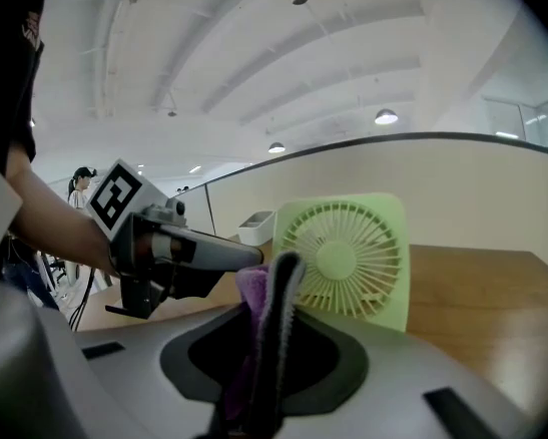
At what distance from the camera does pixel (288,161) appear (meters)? 0.471 meters
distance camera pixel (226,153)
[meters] 4.614 meters
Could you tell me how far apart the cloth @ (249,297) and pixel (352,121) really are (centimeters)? 615.0 centimeters
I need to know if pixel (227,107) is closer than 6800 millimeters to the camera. yes
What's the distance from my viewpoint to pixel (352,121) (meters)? 4.420 meters
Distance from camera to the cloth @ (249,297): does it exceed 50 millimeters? yes
